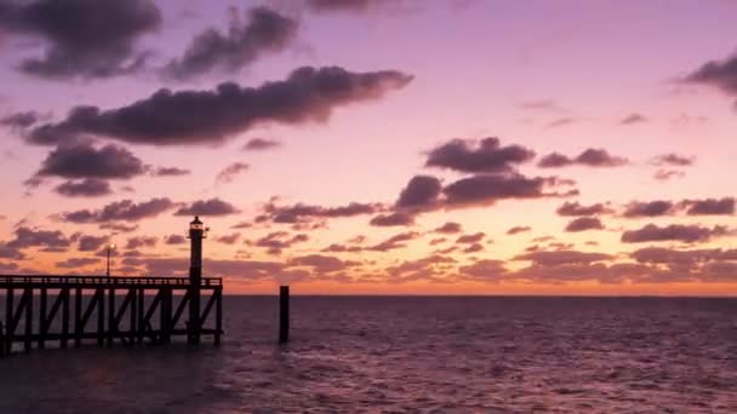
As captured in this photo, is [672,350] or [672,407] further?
[672,350]

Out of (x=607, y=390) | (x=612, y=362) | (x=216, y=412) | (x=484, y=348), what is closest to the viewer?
(x=216, y=412)

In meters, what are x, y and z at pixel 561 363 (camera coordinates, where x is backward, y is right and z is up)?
(-60.06, 14.08, -11.44)

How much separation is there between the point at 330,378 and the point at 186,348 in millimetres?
16757

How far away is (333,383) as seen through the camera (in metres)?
46.0

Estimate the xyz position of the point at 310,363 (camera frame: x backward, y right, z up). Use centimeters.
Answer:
(-5606, -392, -1067)

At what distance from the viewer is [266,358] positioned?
5859cm

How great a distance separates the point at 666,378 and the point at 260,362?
26350mm

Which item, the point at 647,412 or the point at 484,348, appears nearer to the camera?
the point at 647,412

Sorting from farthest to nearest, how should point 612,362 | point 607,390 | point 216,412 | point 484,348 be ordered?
1. point 484,348
2. point 612,362
3. point 607,390
4. point 216,412

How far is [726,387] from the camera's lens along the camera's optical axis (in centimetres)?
4725

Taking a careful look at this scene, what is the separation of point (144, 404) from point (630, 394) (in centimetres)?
2507

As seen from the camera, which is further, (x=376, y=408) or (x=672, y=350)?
(x=672, y=350)

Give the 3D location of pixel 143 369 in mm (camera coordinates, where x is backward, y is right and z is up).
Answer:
(-47531, -12963, -9399)

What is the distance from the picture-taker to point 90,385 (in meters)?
41.3

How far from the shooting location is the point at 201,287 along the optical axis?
60.6 m

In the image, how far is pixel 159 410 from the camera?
3475cm

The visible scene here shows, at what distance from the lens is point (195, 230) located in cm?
6159

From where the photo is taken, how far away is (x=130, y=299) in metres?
59.0

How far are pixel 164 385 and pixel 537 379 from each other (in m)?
22.0

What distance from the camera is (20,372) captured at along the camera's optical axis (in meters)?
44.7

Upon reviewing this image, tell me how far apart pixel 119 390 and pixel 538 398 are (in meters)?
20.7

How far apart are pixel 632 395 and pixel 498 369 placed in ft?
41.4
